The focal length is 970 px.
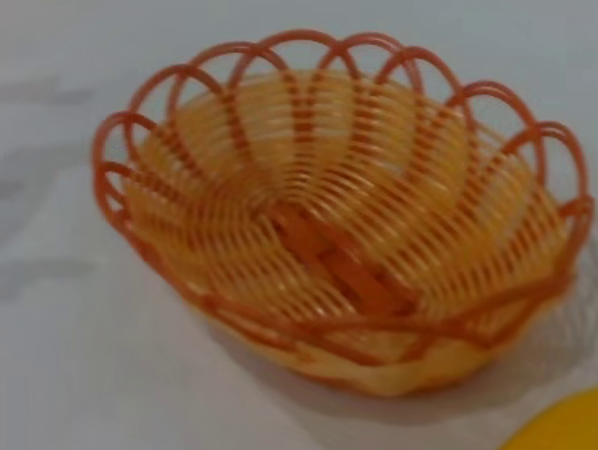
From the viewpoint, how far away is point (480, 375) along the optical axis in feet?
1.04

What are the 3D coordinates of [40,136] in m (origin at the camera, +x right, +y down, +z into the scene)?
(-0.122, -0.042, 0.458)

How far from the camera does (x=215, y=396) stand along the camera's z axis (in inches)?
12.77

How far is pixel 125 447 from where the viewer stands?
0.31 m

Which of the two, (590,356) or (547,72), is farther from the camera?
(547,72)

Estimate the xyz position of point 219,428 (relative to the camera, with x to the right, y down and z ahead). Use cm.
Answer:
(-2.6, 6.6, 31.4)

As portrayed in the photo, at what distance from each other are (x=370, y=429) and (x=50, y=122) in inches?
9.59

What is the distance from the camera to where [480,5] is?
0.48 m

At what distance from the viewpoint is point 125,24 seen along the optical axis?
0.53 m

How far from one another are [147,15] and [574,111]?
0.24m

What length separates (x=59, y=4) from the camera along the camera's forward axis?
0.57 meters

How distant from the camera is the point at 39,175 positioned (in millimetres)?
435

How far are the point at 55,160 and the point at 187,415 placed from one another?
0.17 m

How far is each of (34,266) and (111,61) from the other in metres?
0.15

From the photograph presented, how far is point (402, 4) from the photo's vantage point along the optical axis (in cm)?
49.2

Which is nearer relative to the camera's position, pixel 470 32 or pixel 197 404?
pixel 197 404
